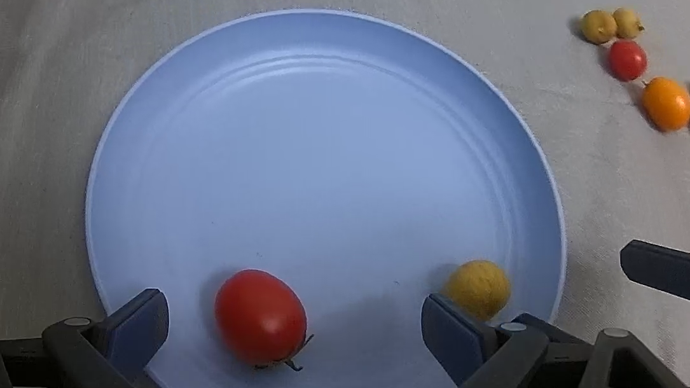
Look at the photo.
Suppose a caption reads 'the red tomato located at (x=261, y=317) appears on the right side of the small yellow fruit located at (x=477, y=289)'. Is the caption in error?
yes
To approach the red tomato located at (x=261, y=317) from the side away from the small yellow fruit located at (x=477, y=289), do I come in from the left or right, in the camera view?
left
